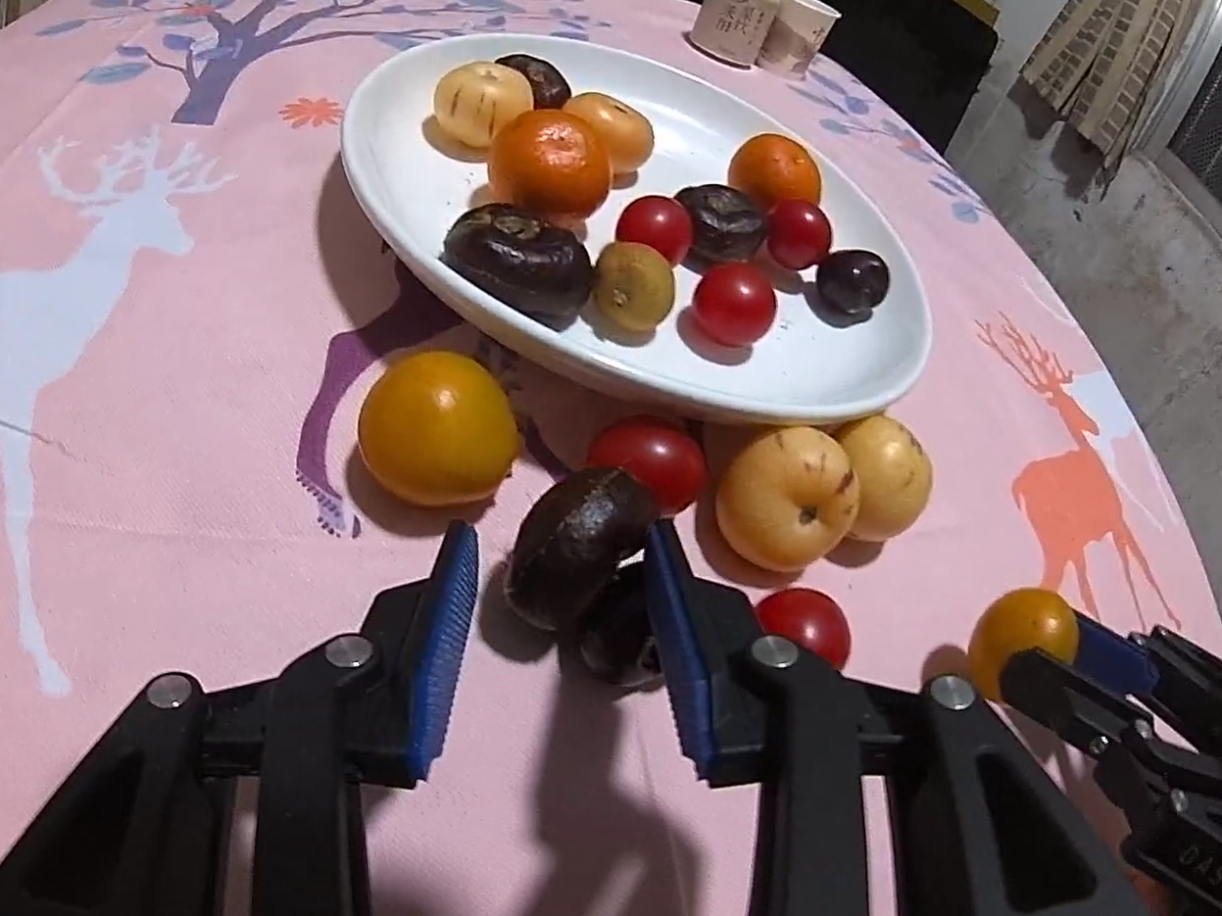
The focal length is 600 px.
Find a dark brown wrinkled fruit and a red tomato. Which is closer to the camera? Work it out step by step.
Dark brown wrinkled fruit: pixel (595, 516), depth ≈ 12.1 cm
Red tomato: pixel (650, 450), depth ≈ 15.0 cm
Comparison: 12.1 < 15.0
Closer: dark brown wrinkled fruit
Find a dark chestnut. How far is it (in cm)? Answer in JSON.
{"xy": [725, 220], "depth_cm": 22.2}
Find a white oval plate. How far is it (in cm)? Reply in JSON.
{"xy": [812, 370], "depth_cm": 21.2}
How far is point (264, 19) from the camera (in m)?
0.310
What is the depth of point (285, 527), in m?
0.135
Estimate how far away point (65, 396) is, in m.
0.132
